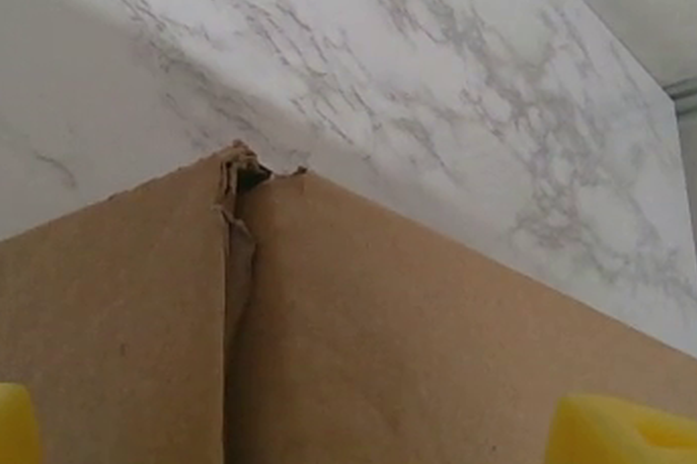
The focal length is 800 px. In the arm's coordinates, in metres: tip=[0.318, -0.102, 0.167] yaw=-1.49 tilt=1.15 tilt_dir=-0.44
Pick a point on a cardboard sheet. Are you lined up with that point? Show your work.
Cardboard sheet: at (404, 367)
Spot straight below the gripper: (295, 430)
Error right in the image ≈ 0.015 m
Error up in the image ≈ 0.009 m
Image right, in the arm's axes = (cos(yaw), sin(yaw)) = (cos(-1.49), sin(-1.49)) = (0.081, -0.997)
Image up, in the arm's axes = (-sin(yaw), cos(yaw)) = (0.997, 0.081)
Move = error right × image right + error up × image up = 0.015 × (0.081, -0.997) + 0.009 × (0.997, 0.081) = (0.010, -0.014) m
New position = tip + move = (0.318, -0.102) + (0.010, -0.014) = (0.328, -0.116) m
Length of the move = √(0.010² + (-0.014)²) = 0.017 m
Lined up (within 0.02 m)? 0.017 < 0.02, so yes
